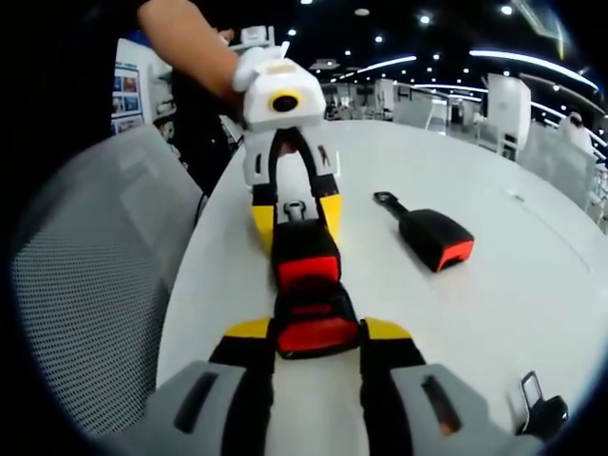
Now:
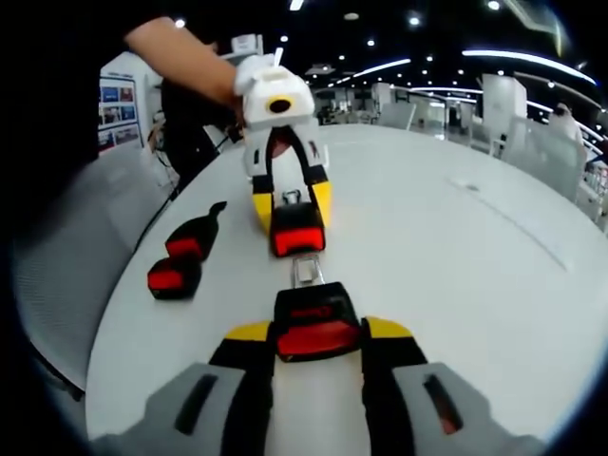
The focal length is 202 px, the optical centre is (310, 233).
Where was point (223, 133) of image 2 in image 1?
[237, 127]
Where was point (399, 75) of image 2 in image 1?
[403, 72]
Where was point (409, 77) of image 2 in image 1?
[413, 74]
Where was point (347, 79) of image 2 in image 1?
[350, 74]
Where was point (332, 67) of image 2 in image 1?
[337, 63]
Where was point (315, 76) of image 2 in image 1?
[319, 71]
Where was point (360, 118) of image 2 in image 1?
[364, 114]
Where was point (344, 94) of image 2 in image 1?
[346, 89]
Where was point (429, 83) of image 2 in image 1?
[433, 80]
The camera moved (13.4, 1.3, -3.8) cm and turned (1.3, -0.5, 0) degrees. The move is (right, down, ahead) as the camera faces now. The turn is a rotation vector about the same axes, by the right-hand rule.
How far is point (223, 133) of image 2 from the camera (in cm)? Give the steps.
In image 1: (237, 127)
Lens distortion: too large to triangulate
Estimated depth ≈ 123.8 cm
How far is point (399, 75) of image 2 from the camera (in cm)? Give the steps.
In image 1: (403, 72)
Lens distortion: too large to triangulate
Estimated depth ≈ 421.5 cm
